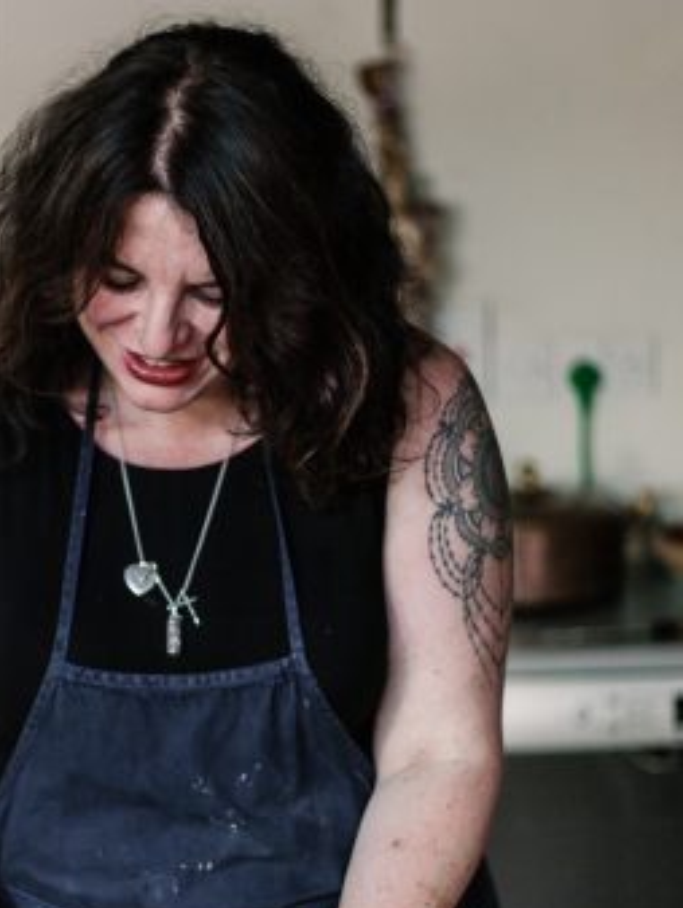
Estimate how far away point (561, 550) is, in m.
2.979
